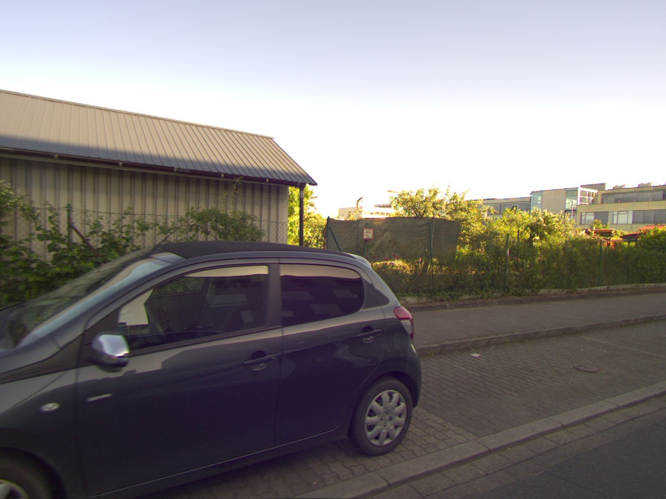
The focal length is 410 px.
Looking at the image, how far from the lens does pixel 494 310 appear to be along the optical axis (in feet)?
27.3

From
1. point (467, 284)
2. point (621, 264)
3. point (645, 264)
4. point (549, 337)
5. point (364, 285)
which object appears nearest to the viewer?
point (364, 285)

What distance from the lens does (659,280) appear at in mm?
14844

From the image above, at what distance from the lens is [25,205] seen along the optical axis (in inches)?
190

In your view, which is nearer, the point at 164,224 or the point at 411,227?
the point at 164,224

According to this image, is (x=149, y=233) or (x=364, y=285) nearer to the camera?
(x=364, y=285)

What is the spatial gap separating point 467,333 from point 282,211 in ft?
12.4

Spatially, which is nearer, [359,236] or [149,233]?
[149,233]

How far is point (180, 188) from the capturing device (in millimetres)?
6621

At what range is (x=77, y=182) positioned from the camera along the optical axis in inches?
229

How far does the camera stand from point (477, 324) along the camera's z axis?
6891mm

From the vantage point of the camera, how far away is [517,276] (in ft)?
34.3

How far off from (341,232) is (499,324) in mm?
3226

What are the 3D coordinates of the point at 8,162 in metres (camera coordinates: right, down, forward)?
(-4.43, -1.15, 5.42)

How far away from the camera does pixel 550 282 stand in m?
11.1

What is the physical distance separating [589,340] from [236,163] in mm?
6483

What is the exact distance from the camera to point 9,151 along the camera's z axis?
5.05 m

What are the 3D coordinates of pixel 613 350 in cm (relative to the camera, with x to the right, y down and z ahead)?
(418, 145, 629)

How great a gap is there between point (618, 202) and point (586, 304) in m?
87.8

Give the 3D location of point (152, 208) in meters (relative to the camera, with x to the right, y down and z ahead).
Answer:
(-2.88, -0.64, 6.42)

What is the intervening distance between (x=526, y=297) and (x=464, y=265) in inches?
80.2

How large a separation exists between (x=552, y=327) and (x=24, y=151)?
27.4 feet

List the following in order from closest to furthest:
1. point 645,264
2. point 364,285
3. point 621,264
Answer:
point 364,285 < point 621,264 < point 645,264
